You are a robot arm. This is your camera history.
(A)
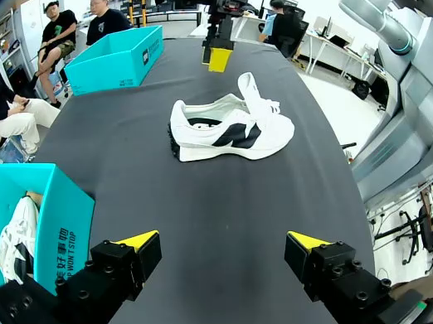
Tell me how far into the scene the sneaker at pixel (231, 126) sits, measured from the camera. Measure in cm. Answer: 31.9
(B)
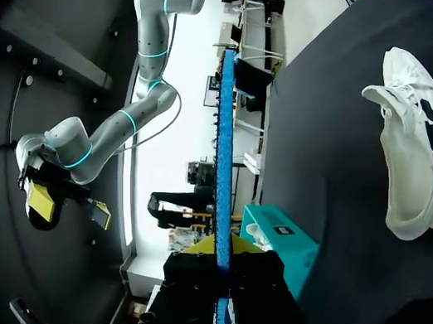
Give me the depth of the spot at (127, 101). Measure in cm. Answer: 275.8
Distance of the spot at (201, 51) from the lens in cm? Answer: 309.7
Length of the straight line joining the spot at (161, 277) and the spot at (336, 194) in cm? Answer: 353.3
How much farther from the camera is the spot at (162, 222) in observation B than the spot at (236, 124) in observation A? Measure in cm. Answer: 222.8
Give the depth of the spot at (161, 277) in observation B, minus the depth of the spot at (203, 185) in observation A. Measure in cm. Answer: 241.9
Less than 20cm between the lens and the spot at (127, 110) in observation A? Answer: Nope.
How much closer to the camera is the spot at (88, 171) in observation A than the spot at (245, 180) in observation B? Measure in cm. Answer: 294.3
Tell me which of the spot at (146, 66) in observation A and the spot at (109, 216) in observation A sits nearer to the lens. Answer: spot at (109, 216) in observation A
